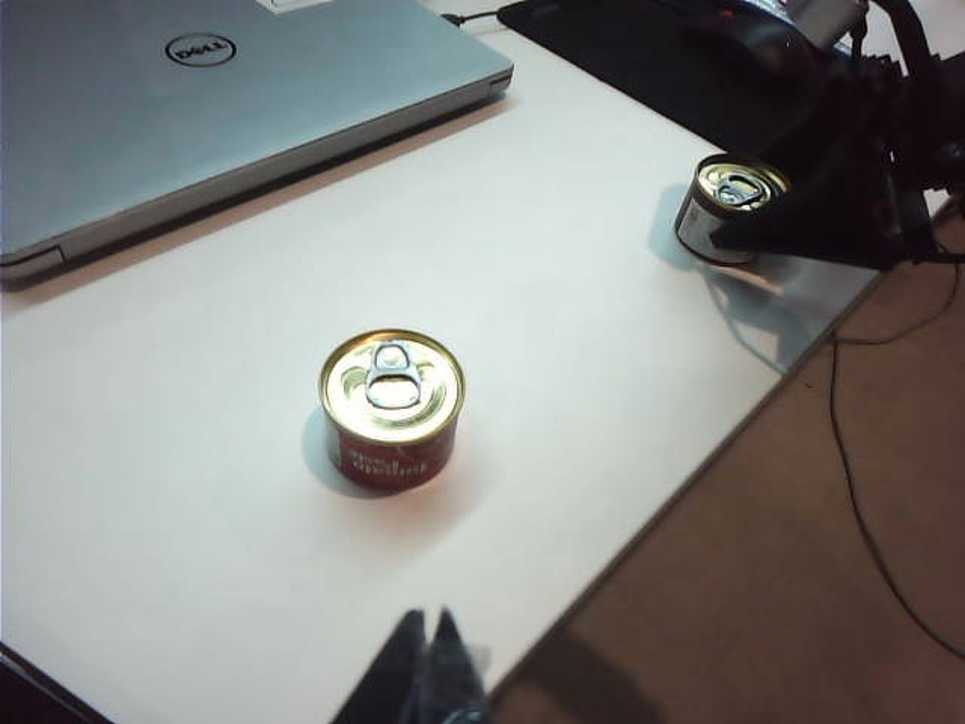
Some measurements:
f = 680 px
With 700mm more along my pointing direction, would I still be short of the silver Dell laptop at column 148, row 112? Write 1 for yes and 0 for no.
0

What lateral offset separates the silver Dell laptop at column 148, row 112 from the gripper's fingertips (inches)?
7in left

